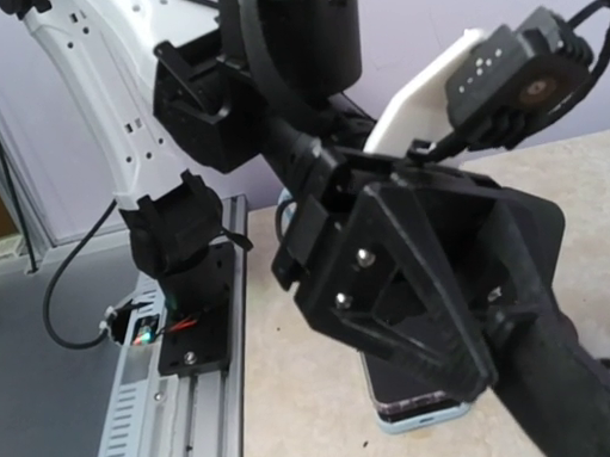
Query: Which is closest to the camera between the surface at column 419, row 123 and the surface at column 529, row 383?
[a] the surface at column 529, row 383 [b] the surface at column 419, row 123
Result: [a] the surface at column 529, row 383
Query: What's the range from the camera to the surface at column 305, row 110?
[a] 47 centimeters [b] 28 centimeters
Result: [b] 28 centimeters
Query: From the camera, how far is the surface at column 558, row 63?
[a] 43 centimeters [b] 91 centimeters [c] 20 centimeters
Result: [c] 20 centimeters
